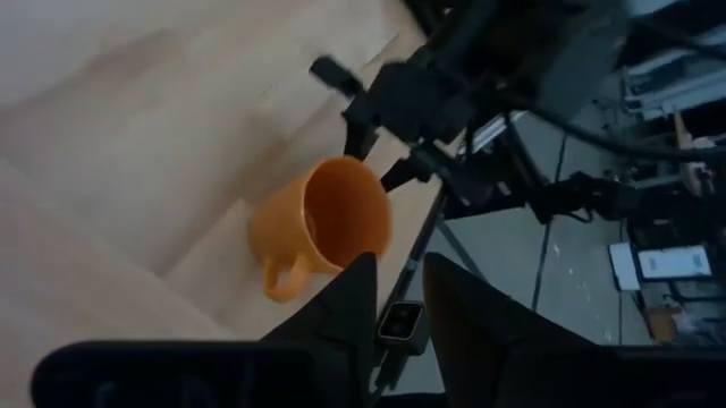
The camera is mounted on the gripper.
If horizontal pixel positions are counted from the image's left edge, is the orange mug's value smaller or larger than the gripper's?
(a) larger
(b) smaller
b
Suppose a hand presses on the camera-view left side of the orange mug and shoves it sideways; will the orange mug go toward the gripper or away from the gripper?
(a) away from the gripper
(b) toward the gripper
b
